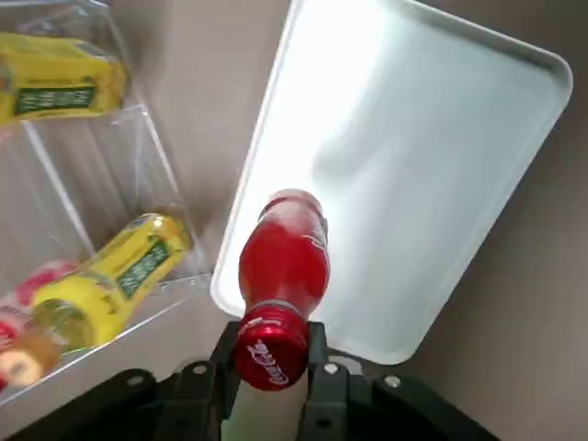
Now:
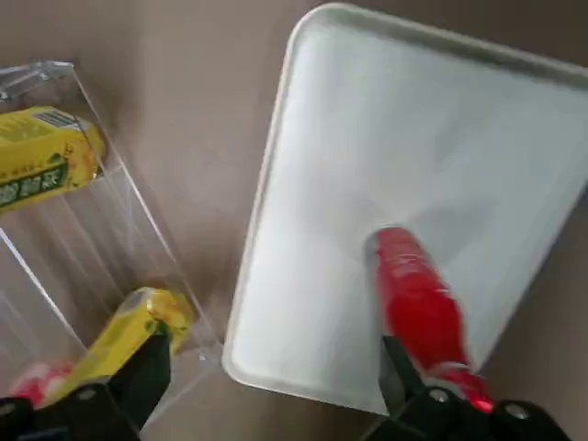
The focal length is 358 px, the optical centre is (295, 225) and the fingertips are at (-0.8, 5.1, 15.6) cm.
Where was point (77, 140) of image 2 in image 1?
[104, 70]
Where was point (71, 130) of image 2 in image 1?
[100, 60]
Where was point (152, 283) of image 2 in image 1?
[157, 210]
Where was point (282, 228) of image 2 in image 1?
[272, 174]
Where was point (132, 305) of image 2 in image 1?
[137, 224]
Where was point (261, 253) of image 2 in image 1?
[252, 194]
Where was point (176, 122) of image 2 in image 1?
[191, 68]
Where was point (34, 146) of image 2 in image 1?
[73, 65]
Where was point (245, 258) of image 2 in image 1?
[238, 197]
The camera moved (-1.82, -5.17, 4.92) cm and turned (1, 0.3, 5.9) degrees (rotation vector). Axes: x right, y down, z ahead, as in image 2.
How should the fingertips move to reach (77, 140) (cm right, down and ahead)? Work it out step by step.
In image 1: (104, 70)
Lens distortion: small
Corrected for the turn = (104, 70) rotated by (-1, -0.3, -5.9) degrees = (88, 97)
Shift in y = 97 - 140 = -43 px
Pixels from centre = 97 - 225 = -128 px
Depth = (focal length * move down - pixels from centre * move ahead) / shift = (358 * (-5.17) - (-128) * 4.92) / (-43) = (-1850.86 - (-629.76)) / (-43) = -1221.1 / (-43) = 28.4 cm
Right of the camera: about -17.5 cm
Down from the camera: about -6.9 cm
Offset = (right, down, depth) - fingertips = (-17.5, -6.9, 28.4) - (-0.8, 5.1, 15.6) = (-16.7, -12.0, 12.8) cm
Between the fingers? no
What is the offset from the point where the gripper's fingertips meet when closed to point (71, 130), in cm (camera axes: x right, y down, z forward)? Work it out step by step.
In image 1: (100, 60)
Lens distortion: small
Corrected for the turn = (100, 60) rotated by (-1, -0.3, -5.9) degrees = (83, 88)
Shift in y = 88 - 130 = -42 px
Pixels from centre = 88 - 225 = -137 px
Depth = (focal length * move down - pixels from centre * move ahead) / shift = (358 * (-5.17) - (-137) * 4.92) / (-42) = (-1850.86 - (-674.04)) / (-42) = -1176.82 / (-42) = 28.0 cm
Right of the camera: about -17.7 cm
Down from the camera: about -7.6 cm
Offset = (right, down, depth) - fingertips = (-17.7, -7.6, 28.0) - (-0.8, 5.1, 15.6) = (-16.9, -12.7, 12.4) cm
Between the fingers? no
